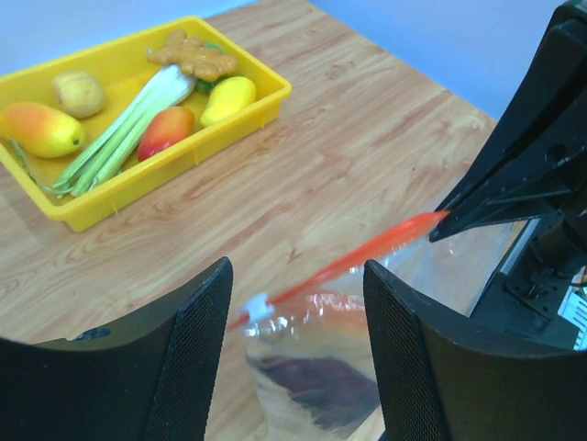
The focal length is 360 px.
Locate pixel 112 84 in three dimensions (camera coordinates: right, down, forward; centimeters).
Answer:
(-29.8, -22.0, 56.4)

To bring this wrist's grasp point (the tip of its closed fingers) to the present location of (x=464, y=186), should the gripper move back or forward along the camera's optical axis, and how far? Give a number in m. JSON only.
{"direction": "forward", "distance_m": 0.053}

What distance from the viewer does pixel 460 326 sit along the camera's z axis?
8.6 cm

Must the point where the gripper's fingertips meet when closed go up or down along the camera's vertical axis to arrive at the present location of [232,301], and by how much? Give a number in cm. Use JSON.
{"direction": "down", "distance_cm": 6.9}

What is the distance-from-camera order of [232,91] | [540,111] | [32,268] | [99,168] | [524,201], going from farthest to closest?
[232,91] > [99,168] > [32,268] > [524,201] > [540,111]

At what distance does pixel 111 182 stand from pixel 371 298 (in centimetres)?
36.2

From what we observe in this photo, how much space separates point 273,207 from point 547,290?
1.245ft

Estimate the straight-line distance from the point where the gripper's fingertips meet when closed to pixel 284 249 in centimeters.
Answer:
30.7

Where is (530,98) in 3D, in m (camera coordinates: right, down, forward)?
(0.114, -0.061, 0.174)

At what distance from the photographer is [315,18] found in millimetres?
793

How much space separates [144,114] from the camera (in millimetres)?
503

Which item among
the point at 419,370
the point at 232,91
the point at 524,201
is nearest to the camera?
the point at 419,370

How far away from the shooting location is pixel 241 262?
437mm

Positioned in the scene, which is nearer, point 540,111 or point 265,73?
point 540,111

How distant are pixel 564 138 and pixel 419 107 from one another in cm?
54.0

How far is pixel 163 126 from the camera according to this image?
1.540ft

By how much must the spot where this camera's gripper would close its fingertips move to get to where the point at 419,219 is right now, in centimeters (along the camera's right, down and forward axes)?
(6.9, -2.3, 5.3)

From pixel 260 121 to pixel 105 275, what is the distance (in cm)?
30.7

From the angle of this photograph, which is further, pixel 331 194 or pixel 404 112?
pixel 404 112

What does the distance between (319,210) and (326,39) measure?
0.45m

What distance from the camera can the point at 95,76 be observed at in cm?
53.9

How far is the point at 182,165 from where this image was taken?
482 millimetres

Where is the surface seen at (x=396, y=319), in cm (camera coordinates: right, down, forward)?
(2.8, 2.8, 10.3)

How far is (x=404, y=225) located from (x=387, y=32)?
0.73 metres

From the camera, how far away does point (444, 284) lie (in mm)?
463

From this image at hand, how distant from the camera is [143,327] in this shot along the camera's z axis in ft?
0.26

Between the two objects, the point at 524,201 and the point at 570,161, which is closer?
the point at 570,161
